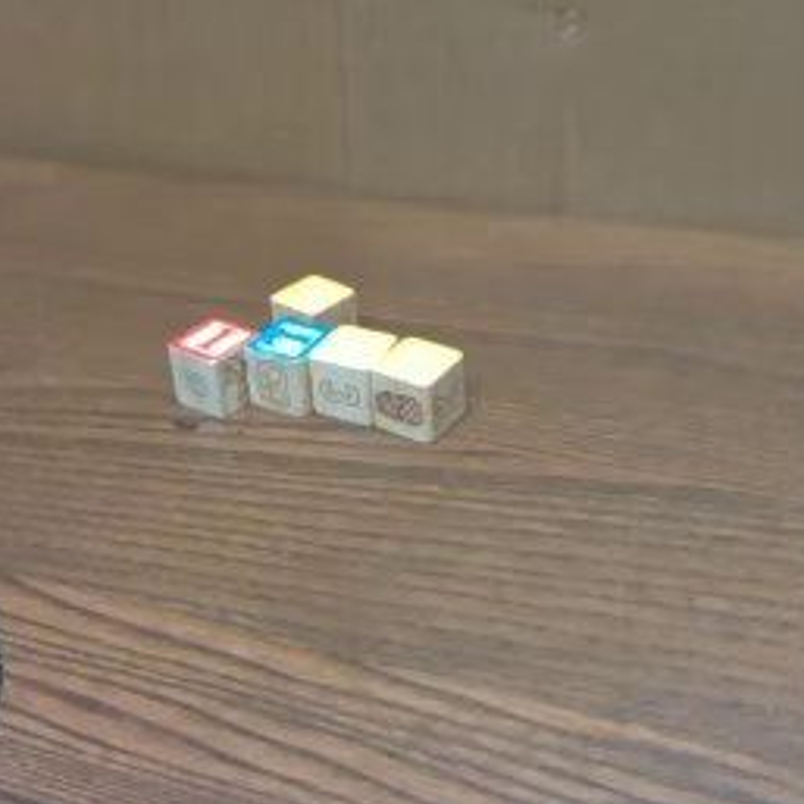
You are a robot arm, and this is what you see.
[request] Tell me how wide the pale cube seen at x=420, y=386 is. [centimetres]
[reply] 3.7 cm
